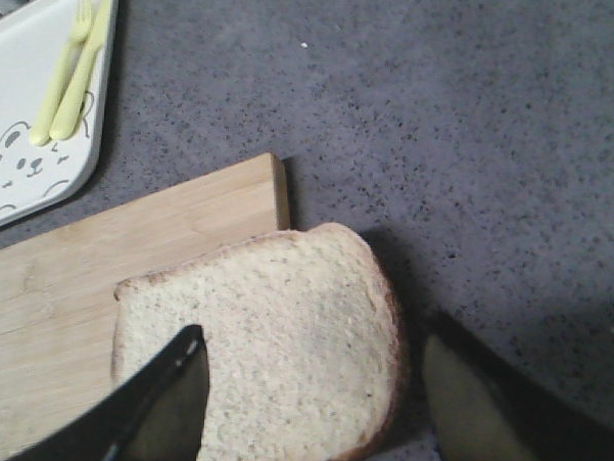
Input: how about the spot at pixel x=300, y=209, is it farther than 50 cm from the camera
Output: No.
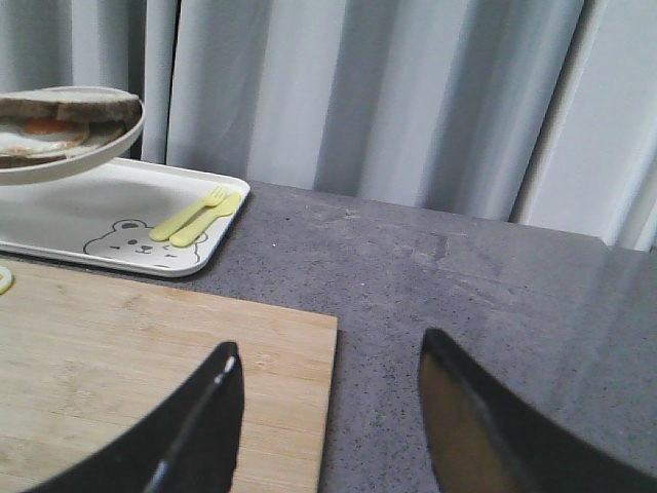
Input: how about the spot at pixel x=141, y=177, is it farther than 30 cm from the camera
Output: Yes.
